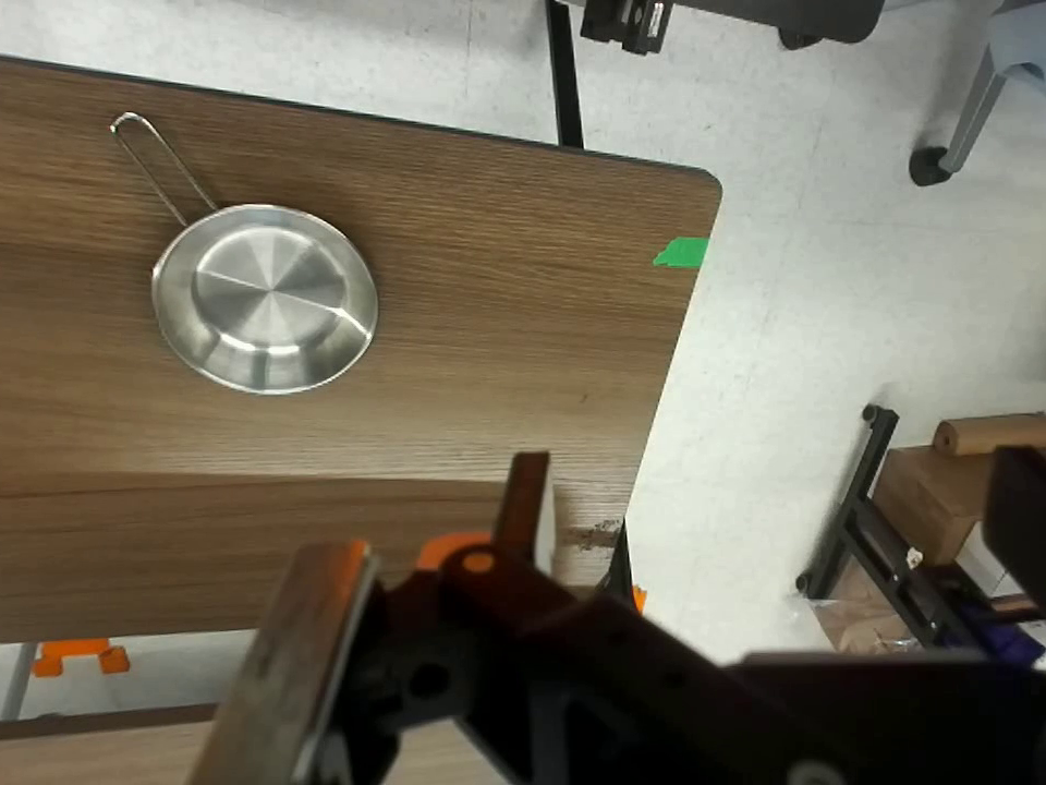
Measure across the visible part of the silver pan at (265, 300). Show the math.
True size ≈ 11.5 cm
Edges: (173, 350), (258, 204)
Size in the image = √((258 − 173)² + (350 − 204)²) = 169 px
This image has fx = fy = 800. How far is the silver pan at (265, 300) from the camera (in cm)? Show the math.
Depth = focal length × true size / size in the image = 800 × 11.5 / 169 = 54.4 cm
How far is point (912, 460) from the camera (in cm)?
165.9
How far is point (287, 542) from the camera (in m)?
0.634
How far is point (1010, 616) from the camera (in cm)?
144.5
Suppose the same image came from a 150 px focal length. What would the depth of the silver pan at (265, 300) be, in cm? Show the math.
Depth = focal length × true size / size in the image = 150 × 11.5 / 169 = 10.2 cm
